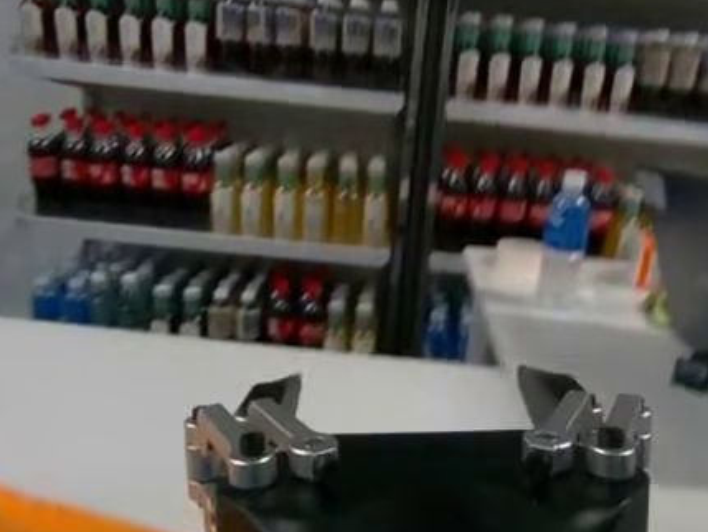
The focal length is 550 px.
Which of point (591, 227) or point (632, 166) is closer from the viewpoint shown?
point (591, 227)

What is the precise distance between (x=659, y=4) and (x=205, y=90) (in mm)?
1066

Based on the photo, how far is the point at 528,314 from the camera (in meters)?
0.78

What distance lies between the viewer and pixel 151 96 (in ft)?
5.09

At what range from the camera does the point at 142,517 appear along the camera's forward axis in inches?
14.26

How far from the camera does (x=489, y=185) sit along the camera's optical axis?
1.26 meters

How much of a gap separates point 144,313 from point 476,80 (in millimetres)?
974

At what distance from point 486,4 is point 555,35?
209 mm

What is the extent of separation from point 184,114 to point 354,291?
68.5 cm

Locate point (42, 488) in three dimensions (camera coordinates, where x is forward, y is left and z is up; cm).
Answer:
(38.4, 20.9, -14.9)

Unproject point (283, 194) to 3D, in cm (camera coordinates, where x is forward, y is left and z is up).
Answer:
(129.2, 16.2, 16.7)

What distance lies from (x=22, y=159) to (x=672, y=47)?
1551mm

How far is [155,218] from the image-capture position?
133.9cm

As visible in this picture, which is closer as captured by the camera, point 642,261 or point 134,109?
point 642,261

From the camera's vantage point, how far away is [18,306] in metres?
1.41

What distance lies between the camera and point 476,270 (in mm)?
985

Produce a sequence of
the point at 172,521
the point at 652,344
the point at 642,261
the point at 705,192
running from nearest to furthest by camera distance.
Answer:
1. the point at 172,521
2. the point at 705,192
3. the point at 652,344
4. the point at 642,261

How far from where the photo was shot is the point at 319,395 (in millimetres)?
519

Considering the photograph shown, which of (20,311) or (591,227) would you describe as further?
(20,311)

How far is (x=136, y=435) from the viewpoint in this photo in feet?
1.46

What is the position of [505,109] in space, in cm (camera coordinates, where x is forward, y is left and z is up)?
(119.8, -34.1, 34.9)

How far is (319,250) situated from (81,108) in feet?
2.75

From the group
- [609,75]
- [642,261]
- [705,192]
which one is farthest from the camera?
[609,75]
